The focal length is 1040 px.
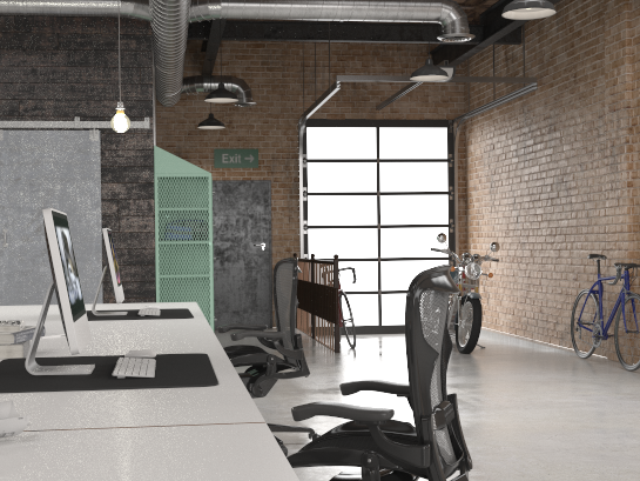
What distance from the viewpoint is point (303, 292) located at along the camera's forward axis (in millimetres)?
13887

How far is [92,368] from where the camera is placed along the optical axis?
3.12 metres

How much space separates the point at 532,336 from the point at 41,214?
6091 millimetres

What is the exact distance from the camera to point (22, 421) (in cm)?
201

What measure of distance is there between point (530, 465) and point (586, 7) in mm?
6691

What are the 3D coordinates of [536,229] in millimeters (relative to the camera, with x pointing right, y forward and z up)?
(2553, 12316, 123)

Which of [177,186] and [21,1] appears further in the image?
[177,186]

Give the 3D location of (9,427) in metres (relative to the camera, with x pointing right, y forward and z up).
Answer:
(-0.60, 2.00, -0.36)

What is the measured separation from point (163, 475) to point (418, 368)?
4.58ft

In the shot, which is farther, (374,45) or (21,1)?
(374,45)

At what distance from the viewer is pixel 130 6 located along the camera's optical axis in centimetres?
896

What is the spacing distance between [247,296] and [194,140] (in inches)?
91.4

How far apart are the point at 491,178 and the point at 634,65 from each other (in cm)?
439

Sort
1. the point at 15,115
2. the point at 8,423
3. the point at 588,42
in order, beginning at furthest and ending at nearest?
the point at 588,42 → the point at 15,115 → the point at 8,423

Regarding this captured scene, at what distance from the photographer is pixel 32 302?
938 centimetres

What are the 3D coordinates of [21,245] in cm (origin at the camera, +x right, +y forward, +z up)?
(-269, 937, -4)

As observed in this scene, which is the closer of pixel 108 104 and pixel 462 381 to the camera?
pixel 462 381

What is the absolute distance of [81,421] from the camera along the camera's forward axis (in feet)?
7.37

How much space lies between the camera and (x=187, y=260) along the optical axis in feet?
32.7

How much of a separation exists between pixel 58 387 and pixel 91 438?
0.75m

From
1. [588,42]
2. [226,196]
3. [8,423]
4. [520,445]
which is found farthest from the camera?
[226,196]

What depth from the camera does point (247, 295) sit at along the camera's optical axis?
1469cm

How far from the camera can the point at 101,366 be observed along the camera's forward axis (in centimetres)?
325
